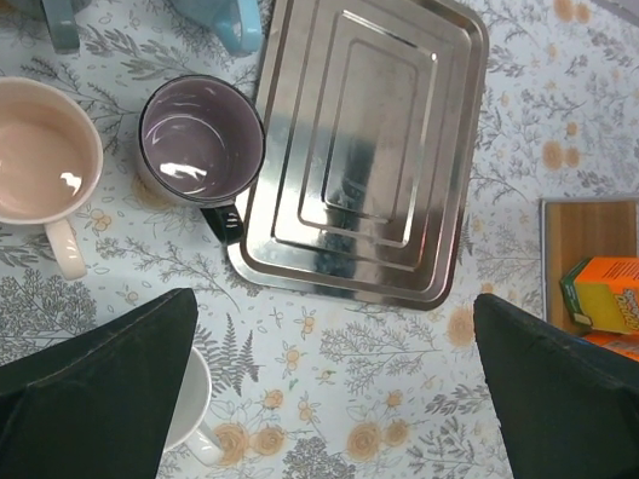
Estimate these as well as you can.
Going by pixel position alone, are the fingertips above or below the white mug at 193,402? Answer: Above
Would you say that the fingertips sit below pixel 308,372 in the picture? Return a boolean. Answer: False
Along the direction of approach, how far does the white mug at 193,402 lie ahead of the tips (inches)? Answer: 1.8 in
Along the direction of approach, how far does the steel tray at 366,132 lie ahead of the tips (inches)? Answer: 12.7 in
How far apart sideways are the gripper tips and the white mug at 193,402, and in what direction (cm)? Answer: Left by 10.2 cm
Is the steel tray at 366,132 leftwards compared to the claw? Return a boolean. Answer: False
